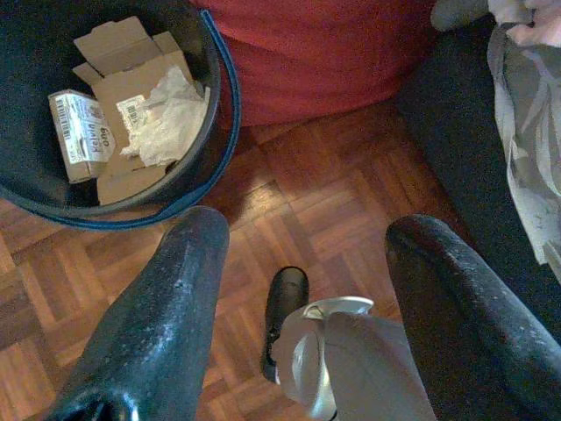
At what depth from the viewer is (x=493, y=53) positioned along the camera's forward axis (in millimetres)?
404

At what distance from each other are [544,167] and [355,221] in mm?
314

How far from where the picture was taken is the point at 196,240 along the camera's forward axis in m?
0.077

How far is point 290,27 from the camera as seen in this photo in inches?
16.64

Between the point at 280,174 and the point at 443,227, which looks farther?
the point at 280,174

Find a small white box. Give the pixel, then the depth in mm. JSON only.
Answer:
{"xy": [81, 133], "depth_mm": 497}

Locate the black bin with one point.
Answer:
(215, 132)

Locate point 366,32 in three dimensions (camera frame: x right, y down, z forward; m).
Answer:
(0.119, -0.244, 0.482)

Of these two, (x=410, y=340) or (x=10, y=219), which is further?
(x=10, y=219)

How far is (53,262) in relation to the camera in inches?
24.98

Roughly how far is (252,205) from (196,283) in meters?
0.591

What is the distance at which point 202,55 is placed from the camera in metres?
0.445

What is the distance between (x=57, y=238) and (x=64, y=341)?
184 millimetres

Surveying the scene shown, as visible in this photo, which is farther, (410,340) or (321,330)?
(321,330)

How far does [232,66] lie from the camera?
0.424 m

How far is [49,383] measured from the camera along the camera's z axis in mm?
610

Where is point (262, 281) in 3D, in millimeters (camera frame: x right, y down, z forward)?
(-33, 128, 639)

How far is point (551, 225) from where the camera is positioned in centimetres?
42.2

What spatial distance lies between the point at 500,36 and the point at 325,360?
0.394 meters
